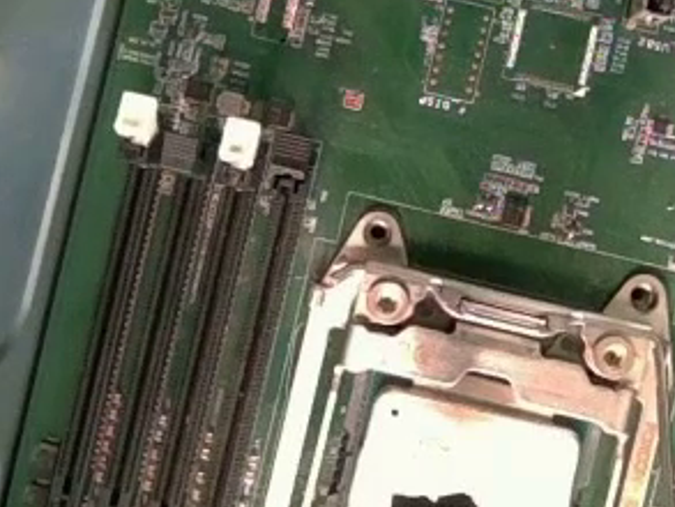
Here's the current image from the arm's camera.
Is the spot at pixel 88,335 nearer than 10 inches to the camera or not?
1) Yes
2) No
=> 1
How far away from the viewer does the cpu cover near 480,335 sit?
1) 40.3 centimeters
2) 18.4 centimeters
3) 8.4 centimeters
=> 2
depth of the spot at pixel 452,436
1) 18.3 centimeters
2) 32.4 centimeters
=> 1
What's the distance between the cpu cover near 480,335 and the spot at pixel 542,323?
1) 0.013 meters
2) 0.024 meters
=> 1
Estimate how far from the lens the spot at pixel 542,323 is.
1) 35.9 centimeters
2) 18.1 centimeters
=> 2
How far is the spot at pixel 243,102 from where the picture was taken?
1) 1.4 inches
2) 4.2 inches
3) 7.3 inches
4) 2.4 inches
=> 3
